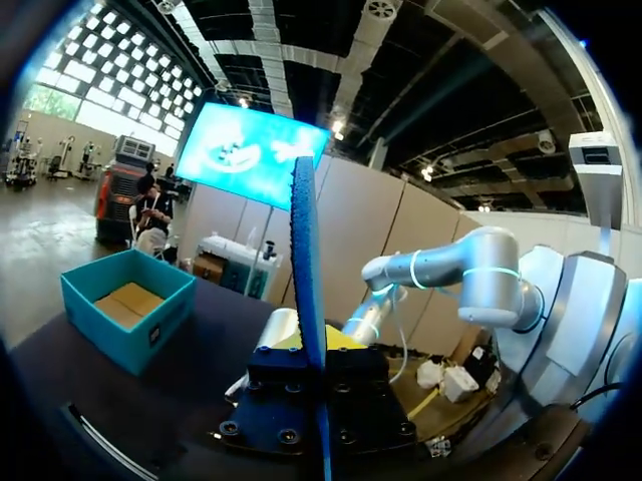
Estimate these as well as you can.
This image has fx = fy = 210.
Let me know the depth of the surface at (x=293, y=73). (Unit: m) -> Roughly 4.363 m.
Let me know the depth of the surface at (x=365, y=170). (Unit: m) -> Roughly 2.042 m.
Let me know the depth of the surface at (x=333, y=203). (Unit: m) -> Roughly 2.110 m.
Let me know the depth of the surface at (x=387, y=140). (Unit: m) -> Roughly 5.740 m.
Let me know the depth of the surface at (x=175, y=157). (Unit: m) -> Roughly 5.322 m.
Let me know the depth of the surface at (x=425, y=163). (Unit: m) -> Roughly 6.293 m.
